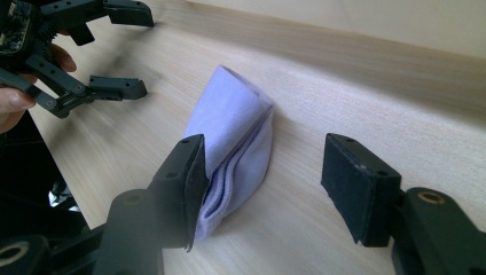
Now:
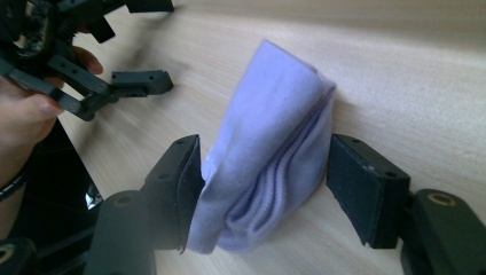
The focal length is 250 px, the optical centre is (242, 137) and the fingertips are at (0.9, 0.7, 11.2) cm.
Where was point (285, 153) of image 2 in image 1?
[233, 156]
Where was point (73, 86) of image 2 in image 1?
[48, 84]
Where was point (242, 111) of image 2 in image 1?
[201, 123]
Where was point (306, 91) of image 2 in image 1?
[250, 109]
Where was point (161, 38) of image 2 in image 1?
[140, 48]
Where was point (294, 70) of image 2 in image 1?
[241, 92]
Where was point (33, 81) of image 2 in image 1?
[7, 76]
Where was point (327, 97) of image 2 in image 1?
[267, 113]
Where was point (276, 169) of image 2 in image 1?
[226, 169]
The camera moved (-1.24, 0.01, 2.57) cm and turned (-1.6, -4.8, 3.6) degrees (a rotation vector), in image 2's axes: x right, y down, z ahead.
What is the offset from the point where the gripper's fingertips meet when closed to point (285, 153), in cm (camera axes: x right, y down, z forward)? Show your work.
Match in image 1: (233, 156)
Lens distortion: small
Without the rotation = (233, 156) rotated by (1.6, 4.8, -3.6) degrees = (255, 149)
Parallax in x = 255 - 285 = -30 px
Pixels from centre = 255 - 242 = 13 px
Depth = (focal length * move right - pixels from centre * move ahead) / parallax = (250 * (-1.24) - 13 * 2.57) / (-30) = (-310 - 33.41) / (-30) = -343.41 / (-30) = 11.4 cm
Right of the camera = (x - centre x) * depth / focal length = (285 - 242) * 11.4 / 250 = 2.0 cm
Down from the camera = (y - centre y) * depth / focal length = (153 - 137) * 11.4 / 250 = 0.7 cm
From the fingertips = (right, down, depth) - fingertips = (2.0, 0.7, 11.4) - (0.9, 0.7, 11.2) = (1.1, 0.0, 0.2) cm
Between the fingers? yes
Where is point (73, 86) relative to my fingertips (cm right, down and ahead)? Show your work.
Match in image 1: (48, 84)
Lens distortion: small
Without the rotation = (48, 84) rotated by (1.6, 4.8, -3.6) degrees = (76, 91)
Parallax in y = 91 - 86 = 5 px, too small to triangulate
Depth by eye: about 19.1 cm
Right of the camera = (x - centre x) * depth / focal length = (73 - 242) * 19.1 / 250 = -12.9 cm
Down from the camera = (y - centre y) * depth / focal length = (86 - 137) * 19.1 / 250 = -3.9 cm
From the fingertips = (right, down, depth) - fingertips = (-12.9, -3.9, 19.1) - (0.9, 0.7, 11.2) = (-13.8, -4.6, 7.9) cm
Between the fingers? no
